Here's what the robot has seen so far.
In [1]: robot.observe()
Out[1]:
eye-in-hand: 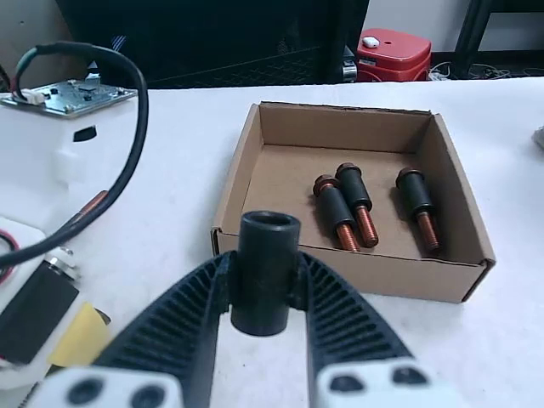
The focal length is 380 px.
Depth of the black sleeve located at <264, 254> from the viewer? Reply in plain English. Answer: Along the camera's viewing axis, the black sleeve located at <264, 254> is 11.8 cm out.
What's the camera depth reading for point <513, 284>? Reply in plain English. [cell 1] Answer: Point <513, 284> sits 24.2 cm from the camera.
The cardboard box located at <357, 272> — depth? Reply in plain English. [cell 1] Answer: The depth of the cardboard box located at <357, 272> is 22.3 cm.
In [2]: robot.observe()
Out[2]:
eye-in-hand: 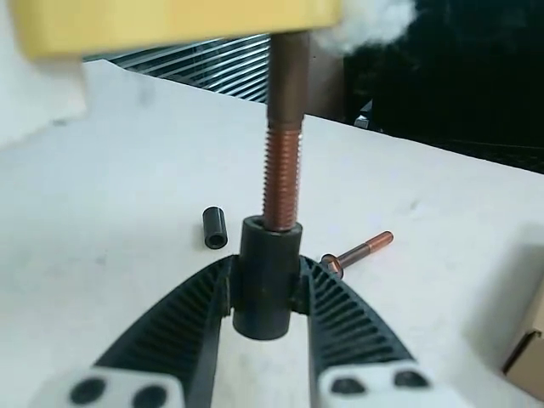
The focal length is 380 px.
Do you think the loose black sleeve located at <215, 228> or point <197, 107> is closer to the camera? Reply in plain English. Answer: Of the two, the loose black sleeve located at <215, 228> and point <197, 107>, the one nearest the camera is the loose black sleeve located at <215, 228>.
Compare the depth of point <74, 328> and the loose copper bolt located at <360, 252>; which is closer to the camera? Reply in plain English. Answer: Comparing how far point <74, 328> and the loose copper bolt located at <360, 252> are from the camera, the nearer is point <74, 328>.
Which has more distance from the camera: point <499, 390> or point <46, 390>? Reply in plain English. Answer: Between point <46, 390> and point <499, 390>, the object deeper in the scene is point <499, 390>.
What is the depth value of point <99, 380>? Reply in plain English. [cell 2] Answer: Point <99, 380> appears at a camera distance of 7.3 cm.
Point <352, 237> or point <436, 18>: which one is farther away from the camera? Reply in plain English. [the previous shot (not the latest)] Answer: Comparing point <352, 237> with point <436, 18>, the object at greater depth is point <436, 18>.
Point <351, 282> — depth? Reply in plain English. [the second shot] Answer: The camera sees point <351, 282> at a depth of 28.2 cm.
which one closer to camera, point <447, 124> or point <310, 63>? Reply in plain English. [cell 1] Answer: From the camera's viewpoint, the closer of point <447, 124> and point <310, 63> is point <447, 124>.
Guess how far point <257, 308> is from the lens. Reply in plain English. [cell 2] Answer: The camera sees point <257, 308> at a depth of 12.6 cm.
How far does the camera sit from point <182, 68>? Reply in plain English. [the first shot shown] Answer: Measured from the camera, point <182, 68> is 69.7 cm away.
